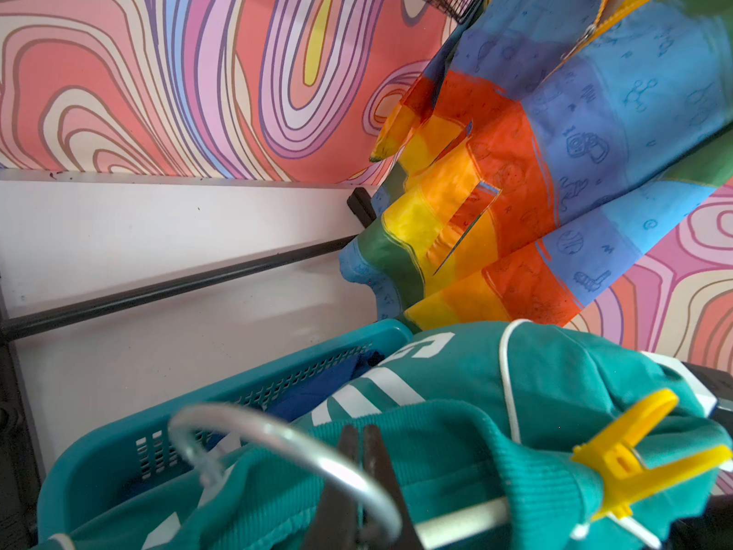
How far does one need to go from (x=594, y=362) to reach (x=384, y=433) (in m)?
0.119

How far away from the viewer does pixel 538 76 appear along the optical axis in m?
0.324

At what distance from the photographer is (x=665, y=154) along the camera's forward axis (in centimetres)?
22.3

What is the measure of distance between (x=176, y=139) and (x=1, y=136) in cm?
19.1

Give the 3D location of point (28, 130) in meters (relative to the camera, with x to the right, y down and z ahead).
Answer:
(-0.425, -0.170, 0.371)

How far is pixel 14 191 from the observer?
364mm

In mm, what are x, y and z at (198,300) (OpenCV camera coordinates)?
(-223, 32, 401)

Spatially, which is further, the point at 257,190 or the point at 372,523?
the point at 257,190

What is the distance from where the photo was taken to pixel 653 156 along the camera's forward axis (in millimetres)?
228

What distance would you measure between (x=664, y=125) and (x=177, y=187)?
22.86 inches

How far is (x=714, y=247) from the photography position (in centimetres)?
51.0

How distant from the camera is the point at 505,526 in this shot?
0.102 metres

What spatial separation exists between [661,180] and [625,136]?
0.145 ft

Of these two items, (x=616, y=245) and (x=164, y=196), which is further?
(x=164, y=196)

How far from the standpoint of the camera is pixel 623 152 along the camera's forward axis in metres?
0.243

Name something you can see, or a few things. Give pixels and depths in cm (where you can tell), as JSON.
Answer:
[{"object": "teal jacket", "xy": [558, 371], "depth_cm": 16.4}, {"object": "yellow clothespin", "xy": [620, 465]}, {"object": "curved metal hanger hook", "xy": [287, 426]}]

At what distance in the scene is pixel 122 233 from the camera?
402 mm

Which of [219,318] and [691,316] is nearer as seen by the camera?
[219,318]
